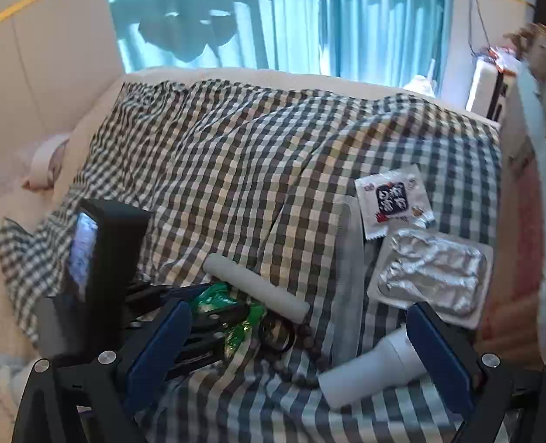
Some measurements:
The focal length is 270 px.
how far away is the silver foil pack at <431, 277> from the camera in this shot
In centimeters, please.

Looks like 17.8 cm.

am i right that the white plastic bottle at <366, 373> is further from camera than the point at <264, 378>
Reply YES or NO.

NO.

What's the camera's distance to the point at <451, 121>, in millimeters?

Roughly 273 mm.

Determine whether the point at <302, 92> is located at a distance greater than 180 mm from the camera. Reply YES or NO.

YES.

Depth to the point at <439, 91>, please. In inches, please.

Approximately 58.6 in.

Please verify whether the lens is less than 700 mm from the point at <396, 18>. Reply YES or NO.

NO.

